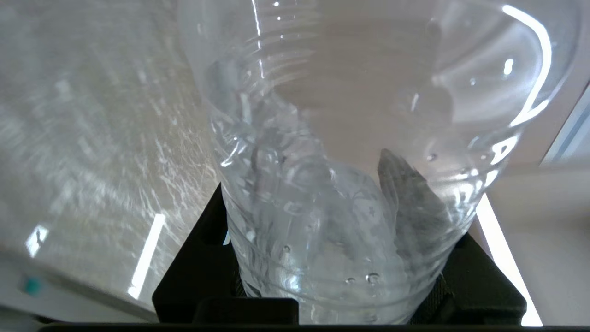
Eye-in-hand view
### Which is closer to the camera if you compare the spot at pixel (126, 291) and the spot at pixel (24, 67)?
The nearer one is the spot at pixel (24, 67).

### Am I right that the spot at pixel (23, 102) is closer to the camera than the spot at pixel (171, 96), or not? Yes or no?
yes

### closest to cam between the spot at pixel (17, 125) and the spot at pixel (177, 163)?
That would be the spot at pixel (17, 125).

